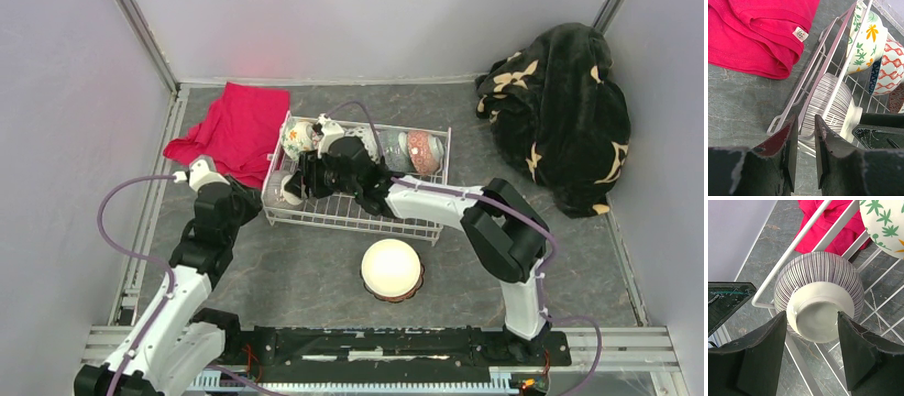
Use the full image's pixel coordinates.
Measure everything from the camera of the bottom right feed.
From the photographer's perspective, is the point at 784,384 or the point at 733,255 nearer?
the point at 784,384

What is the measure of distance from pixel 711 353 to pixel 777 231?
40.4cm

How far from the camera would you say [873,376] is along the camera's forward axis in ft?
0.205

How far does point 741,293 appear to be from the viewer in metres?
0.171

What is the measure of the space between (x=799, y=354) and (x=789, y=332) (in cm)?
2.8

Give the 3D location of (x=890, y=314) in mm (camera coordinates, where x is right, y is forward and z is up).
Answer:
(119, 217, -23)

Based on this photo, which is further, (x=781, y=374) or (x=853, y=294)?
(x=781, y=374)

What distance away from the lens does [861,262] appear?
25.4 centimetres

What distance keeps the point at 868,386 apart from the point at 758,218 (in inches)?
20.12

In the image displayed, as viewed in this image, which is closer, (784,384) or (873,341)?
(873,341)

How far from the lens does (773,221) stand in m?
0.418

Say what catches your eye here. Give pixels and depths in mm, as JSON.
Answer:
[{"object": "striped bowl", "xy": [820, 287], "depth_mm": 150}]

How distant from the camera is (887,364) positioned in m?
0.050

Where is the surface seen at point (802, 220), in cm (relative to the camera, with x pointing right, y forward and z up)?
(-0.7, 33.0, 16.1)

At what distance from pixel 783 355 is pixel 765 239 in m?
0.300

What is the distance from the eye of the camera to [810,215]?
31.8cm

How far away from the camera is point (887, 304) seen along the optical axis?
0.222 m

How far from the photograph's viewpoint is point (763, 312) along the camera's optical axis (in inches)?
15.32
